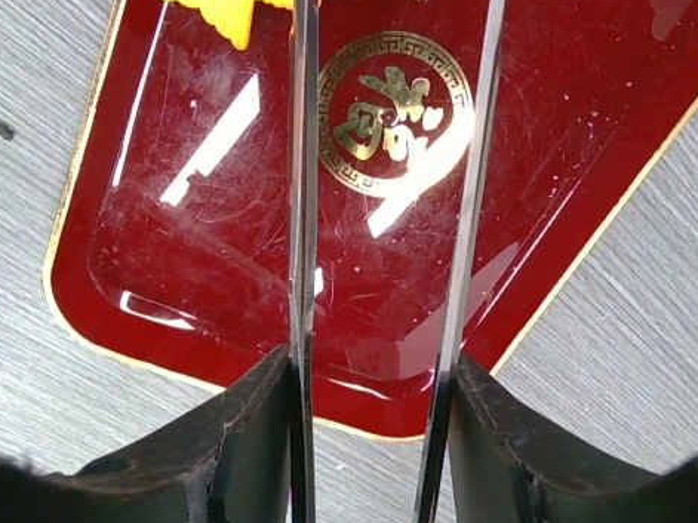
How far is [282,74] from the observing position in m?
0.189

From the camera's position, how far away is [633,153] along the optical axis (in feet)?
0.636

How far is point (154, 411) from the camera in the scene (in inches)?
10.13

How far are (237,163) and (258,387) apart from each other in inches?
4.39

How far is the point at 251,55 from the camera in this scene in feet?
0.613

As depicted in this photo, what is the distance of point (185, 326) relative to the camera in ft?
0.767

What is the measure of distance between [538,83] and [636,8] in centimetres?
3.7

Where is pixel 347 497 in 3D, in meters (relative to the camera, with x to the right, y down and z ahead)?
(-0.001, 0.120, 0.291)

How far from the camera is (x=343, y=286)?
0.229 meters

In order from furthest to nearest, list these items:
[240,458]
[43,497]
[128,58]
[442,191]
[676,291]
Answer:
1. [676,291]
2. [442,191]
3. [128,58]
4. [240,458]
5. [43,497]

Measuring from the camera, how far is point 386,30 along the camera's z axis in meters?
0.184

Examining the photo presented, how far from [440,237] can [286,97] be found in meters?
0.076

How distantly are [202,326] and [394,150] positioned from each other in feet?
0.340

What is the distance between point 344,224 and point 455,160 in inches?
1.82

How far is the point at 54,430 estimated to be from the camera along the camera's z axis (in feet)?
0.852

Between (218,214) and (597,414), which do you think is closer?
(218,214)

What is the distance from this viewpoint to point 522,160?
0.676ft

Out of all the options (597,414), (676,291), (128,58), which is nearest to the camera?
(128,58)

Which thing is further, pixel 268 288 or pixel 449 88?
pixel 268 288

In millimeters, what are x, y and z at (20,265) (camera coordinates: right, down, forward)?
(-121, 2, 220)

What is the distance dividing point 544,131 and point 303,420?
0.436 feet

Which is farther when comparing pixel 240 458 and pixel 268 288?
pixel 268 288

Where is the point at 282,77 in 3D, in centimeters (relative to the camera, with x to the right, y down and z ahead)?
(-2.1, -5.9, 19.0)
